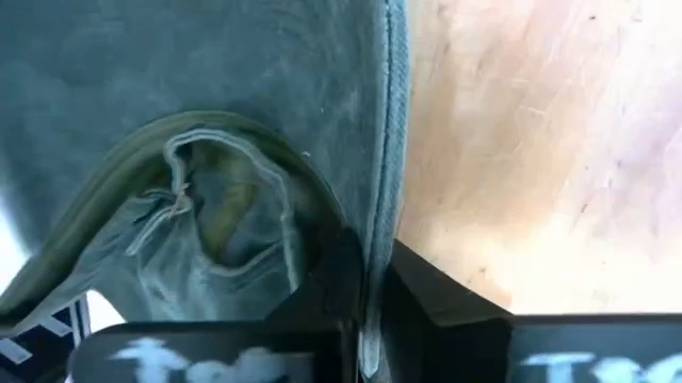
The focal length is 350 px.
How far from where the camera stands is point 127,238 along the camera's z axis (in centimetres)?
16.5

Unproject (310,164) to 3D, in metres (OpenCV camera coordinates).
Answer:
(-0.011, -0.010, 0.128)

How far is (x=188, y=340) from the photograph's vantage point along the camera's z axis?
0.112 feet

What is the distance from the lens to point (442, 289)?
68 mm

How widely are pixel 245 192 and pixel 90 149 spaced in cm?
8.6

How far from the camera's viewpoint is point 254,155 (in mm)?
130

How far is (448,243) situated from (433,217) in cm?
1.1

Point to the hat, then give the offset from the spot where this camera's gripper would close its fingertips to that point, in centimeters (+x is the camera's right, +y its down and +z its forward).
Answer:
[213,117], offset (-6.0, -4.8, 2.8)

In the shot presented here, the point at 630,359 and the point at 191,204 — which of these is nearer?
the point at 630,359

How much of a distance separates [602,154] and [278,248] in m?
0.112

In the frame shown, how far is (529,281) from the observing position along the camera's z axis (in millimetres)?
115

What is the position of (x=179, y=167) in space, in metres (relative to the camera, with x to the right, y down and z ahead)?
(-0.067, -0.010, 0.145)

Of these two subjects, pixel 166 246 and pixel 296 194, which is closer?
pixel 296 194

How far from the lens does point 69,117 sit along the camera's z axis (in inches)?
6.32

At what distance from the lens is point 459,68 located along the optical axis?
0.343 ft

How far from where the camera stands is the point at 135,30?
0.443ft

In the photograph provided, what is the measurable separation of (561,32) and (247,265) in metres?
0.134

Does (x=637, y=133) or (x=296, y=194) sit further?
(x=296, y=194)
